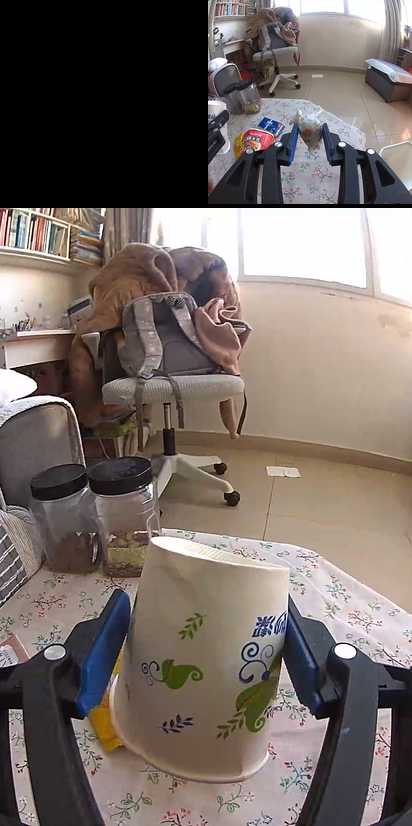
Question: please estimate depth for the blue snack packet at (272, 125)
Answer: The camera depth at the blue snack packet at (272, 125) is 0.342m.

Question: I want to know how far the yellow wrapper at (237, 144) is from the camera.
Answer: The estimated depth of the yellow wrapper at (237, 144) from the camera is 0.250m.

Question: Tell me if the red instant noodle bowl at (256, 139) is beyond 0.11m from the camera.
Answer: yes

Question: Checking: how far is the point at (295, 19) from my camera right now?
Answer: The z-distance from the camera to the point at (295, 19) is 0.911m.

